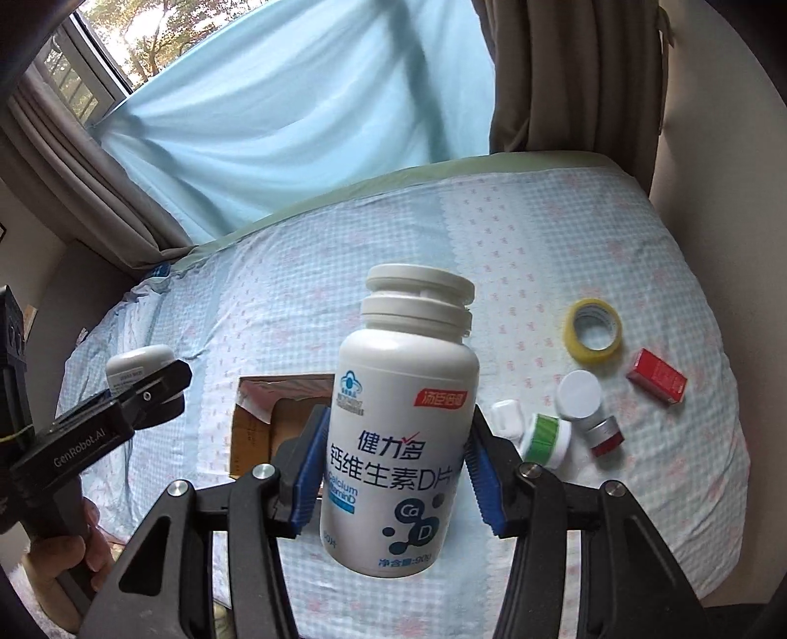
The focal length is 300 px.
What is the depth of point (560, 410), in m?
0.362
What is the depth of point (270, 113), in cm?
66.9
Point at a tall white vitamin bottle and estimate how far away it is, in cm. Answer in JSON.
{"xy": [406, 385], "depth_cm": 8.0}
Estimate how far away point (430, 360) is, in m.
0.082
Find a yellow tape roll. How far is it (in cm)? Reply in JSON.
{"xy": [591, 318], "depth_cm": 41.5}
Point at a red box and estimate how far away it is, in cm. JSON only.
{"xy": [651, 373], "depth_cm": 31.4}
